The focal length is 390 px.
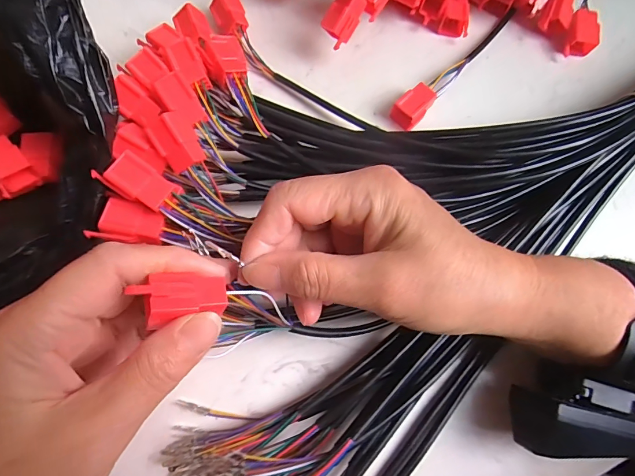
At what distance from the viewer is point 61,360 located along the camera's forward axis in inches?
5.34

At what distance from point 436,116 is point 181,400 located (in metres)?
0.254

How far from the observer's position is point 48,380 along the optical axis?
131mm

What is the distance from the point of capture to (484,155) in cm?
25.7

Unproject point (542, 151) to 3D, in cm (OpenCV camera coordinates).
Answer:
(14.5, -5.5, 24.9)

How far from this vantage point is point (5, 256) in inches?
9.44

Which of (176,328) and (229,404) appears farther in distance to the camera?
(229,404)

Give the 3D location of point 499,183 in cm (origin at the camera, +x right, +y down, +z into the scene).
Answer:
(11.9, -3.5, 25.4)

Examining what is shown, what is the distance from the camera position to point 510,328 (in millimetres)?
169

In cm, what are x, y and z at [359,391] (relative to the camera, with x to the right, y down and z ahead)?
(2.4, 8.8, 22.2)

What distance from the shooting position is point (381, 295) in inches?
6.09

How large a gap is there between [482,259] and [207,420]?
17.5cm

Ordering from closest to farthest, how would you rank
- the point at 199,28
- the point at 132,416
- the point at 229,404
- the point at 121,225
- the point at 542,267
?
the point at 132,416 < the point at 542,267 < the point at 121,225 < the point at 229,404 < the point at 199,28

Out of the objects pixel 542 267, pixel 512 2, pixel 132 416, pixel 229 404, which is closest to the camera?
pixel 132 416

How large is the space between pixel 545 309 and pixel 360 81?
211 millimetres

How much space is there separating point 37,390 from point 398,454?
181mm

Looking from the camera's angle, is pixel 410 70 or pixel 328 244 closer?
pixel 328 244

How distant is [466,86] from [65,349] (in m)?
0.297

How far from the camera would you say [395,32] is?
31.2 centimetres

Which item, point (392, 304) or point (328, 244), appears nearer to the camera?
point (392, 304)

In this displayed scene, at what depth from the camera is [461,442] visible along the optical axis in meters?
0.225

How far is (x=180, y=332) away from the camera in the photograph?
14.9cm

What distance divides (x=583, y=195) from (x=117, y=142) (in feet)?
0.921
